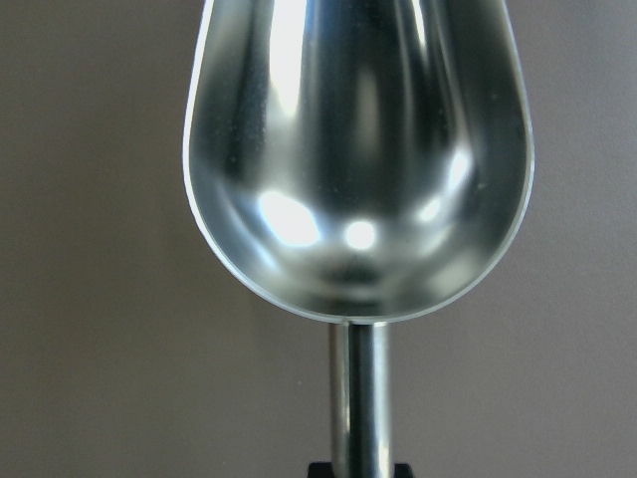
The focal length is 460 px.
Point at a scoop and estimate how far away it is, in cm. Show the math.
Position in the image: (359, 144)
Endpoints: (206, 239), (512, 239)
Apparent size = 512 - 206 = 306 px
Actual size ≈ 9.1 cm
Distance from the camera = focal length · actual size / apparent size = 460 · 9.1 / 306 = 13.7 cm
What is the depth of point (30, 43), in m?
0.21
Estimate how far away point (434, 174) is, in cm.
14.6
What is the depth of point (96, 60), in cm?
21.1
